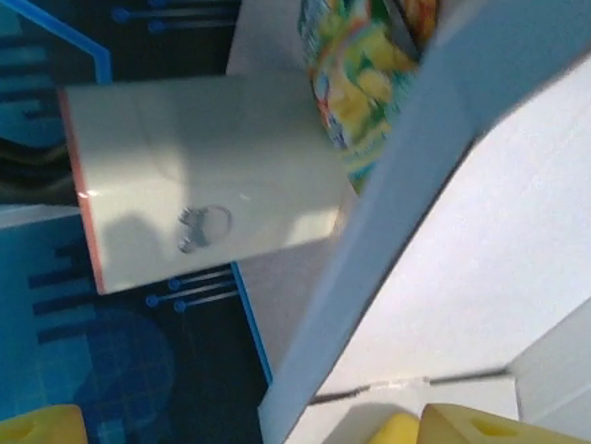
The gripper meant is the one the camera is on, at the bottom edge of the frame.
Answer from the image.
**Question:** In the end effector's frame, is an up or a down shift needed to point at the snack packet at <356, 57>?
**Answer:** Up.

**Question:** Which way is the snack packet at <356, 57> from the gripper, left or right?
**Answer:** Right.

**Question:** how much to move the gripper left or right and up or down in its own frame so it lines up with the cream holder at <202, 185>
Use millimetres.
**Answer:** 32 mm left, 57 mm down.

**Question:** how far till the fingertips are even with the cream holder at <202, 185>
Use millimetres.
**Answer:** 275 mm.

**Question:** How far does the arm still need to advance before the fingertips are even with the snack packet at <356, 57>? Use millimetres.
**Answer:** 241 mm.

